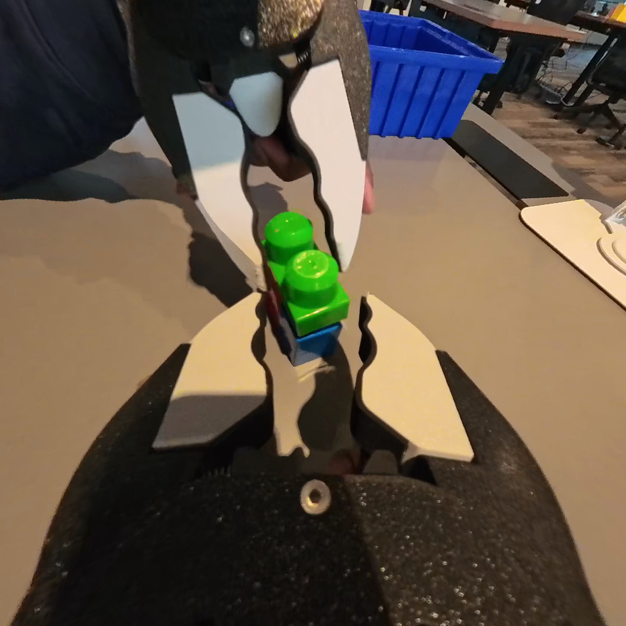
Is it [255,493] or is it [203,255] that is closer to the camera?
[255,493]

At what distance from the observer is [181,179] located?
0.12 metres

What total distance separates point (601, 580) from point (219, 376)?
0.727ft

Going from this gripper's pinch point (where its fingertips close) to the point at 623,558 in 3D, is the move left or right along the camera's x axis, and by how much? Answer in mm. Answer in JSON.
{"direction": "right", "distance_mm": 168}

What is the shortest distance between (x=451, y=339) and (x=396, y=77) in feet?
1.23

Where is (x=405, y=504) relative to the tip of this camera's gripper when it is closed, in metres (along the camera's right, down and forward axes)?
(0.017, 0.044, -0.095)

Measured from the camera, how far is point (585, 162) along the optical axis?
246.0cm

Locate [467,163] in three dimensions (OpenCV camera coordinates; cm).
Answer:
(23.7, -23.0, 40.3)

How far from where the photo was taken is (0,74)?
0.17 m

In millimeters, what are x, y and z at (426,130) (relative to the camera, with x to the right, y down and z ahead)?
(184, -297, 427)

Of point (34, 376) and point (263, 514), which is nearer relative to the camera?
point (263, 514)

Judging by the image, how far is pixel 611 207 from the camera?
1.195 ft

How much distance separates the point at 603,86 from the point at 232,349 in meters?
4.68

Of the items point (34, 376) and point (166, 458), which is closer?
point (166, 458)

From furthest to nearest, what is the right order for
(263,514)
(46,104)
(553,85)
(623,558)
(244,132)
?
(553,85) → (46,104) → (623,558) → (244,132) → (263,514)

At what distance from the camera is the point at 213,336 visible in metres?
0.10

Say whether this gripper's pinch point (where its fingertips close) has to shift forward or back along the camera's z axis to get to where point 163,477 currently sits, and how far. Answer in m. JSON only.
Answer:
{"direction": "back", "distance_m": 0.089}

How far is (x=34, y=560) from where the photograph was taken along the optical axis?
11.8 centimetres

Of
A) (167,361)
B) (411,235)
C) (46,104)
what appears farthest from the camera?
(411,235)

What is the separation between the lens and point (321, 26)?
109 millimetres

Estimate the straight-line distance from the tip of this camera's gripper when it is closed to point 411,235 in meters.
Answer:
0.19

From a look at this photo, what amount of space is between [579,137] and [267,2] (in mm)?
4348

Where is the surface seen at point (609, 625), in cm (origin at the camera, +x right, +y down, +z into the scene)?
(14.3, 15.1, 12.7)

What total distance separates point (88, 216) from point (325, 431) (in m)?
0.28

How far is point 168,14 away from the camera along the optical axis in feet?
0.33

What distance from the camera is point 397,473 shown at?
0.210 feet

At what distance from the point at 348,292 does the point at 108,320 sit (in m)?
0.18
